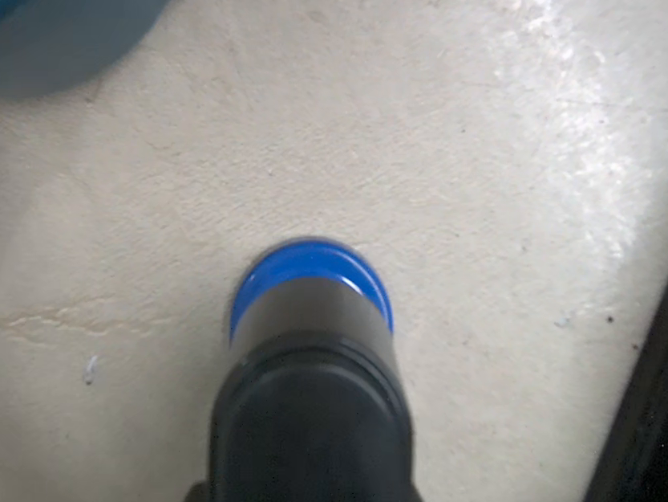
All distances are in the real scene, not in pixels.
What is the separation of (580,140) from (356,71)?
0.05 m

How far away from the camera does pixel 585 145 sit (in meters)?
0.13

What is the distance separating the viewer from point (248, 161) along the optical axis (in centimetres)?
12.5

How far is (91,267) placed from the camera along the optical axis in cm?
12.5

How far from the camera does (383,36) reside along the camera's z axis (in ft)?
0.41

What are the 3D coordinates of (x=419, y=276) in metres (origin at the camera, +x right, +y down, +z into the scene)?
(0.019, 0.005, 0.128)

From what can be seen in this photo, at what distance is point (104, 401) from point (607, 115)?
0.438 feet

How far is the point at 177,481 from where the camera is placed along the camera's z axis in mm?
130

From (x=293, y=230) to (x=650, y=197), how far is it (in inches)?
3.28

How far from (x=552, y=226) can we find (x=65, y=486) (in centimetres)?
12.8

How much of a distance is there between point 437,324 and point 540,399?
0.03m

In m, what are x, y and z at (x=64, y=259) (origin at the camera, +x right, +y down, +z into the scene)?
(-0.065, 0.002, 0.125)

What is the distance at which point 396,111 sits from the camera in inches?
4.93

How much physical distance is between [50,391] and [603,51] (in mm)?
150

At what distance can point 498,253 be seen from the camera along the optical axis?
12.9 cm

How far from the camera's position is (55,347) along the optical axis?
12.7 cm

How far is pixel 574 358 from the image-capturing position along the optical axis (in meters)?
0.13

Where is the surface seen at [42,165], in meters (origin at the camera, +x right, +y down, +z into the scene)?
(-0.070, -0.019, 0.123)
